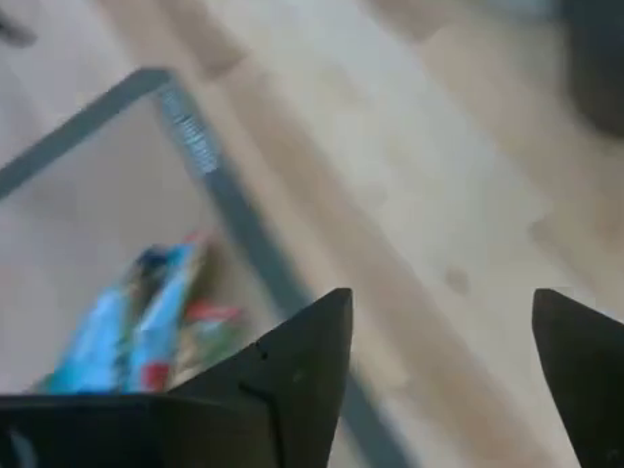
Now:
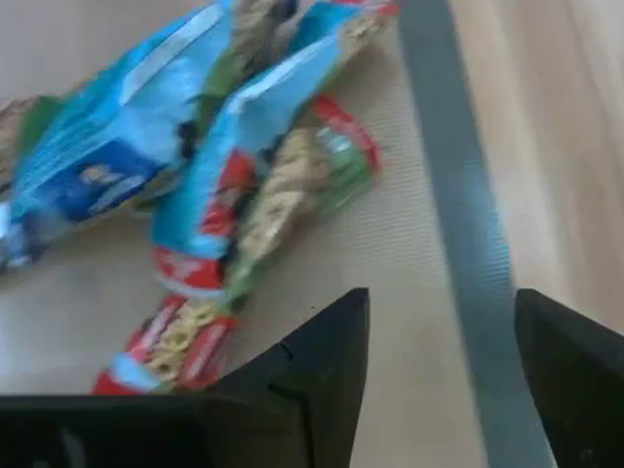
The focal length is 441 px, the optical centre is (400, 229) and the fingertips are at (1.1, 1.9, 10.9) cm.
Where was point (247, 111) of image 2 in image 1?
[147, 335]
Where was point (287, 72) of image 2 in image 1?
[161, 304]
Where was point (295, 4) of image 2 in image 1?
[158, 260]
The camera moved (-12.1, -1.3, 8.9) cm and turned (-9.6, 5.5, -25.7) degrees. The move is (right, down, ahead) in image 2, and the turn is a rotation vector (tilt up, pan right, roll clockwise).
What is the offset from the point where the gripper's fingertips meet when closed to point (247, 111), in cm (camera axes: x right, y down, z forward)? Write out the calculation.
In image 1: (147, 335)
Lens distortion: small
With the camera's turn undone = (147, 335) rotated by (9.6, -5.5, 25.7) degrees = (84, 130)
Parallax in x = 84 − 247 = -163 px
Pixels from centre = 84 − 400 = -316 px
Depth = (focal length × move right − pixels from centre × move ahead) ÷ parallax = (441 × (-12.1) − (-316) × 8.9) ÷ (-163) = (-5336.1 − (-2812.4)) ÷ (-163) = -2523.7 ÷ (-163) = 15.5 cm
Right of the camera = (x − centre x) × depth ÷ focal length = (247 − 400) × 15.5 ÷ 441 = -5.4 cm
Down from the camera = (y − centre y) × depth ÷ focal length = (111 − 229) × 15.5 ÷ 441 = -4.1 cm
Offset = (right, down, depth) − fingertips = (-5.4, -4.1, 15.5) − (1.1, 1.9, 10.9) = (-6.5, -6.0, 4.6) cm
Between the fingers? no
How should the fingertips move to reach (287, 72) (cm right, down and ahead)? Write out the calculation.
In image 1: (161, 304)
Lens distortion: small
With the camera's turn undone = (161, 304) rotated by (9.6, -5.5, 25.7) degrees = (110, 106)
Parallax in x = 110 − 287 = -177 px
Pixels from centre = 110 − 400 = -290 px
Depth = (focal length × move right − pixels from centre × move ahead) ÷ parallax = (441 × (-12.1) − (-290) × 8.9) ÷ (-177) = (-5336.1 − (-2581)) ÷ (-177) = -2755.1 ÷ (-177) = 15.6 cm
Right of the camera = (x − centre x) × depth ÷ focal length = (287 − 400) × 15.6 ÷ 441 = -4.0 cm
Down from the camera = (y − centre y) × depth ÷ focal length = (72 − 229) × 15.6 ÷ 441 = -5.6 cm
Offset = (right, down, depth) − fingertips = (-4.0, -5.6, 15.6) − (1.1, 1.9, 10.9) = (-5.1, -7.5, 4.7) cm
Between the fingers? no
